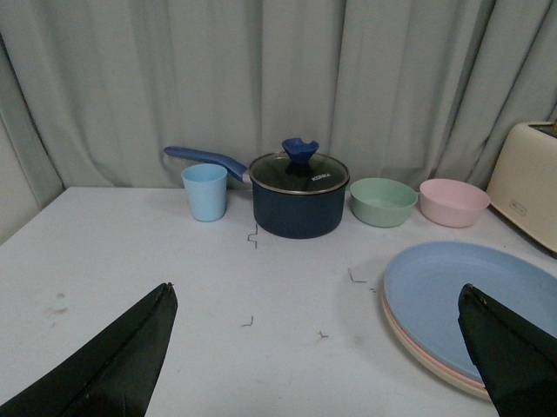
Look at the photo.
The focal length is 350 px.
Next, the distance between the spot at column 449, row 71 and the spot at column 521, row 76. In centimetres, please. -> approx. 13.1 cm
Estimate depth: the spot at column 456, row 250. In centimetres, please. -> approx. 48.8 cm
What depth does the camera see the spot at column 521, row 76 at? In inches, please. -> approx. 22.6 in
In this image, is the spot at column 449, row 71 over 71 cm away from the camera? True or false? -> false
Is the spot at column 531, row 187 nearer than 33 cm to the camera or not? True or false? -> false
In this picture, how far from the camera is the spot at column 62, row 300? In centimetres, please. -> approx. 45.0 cm
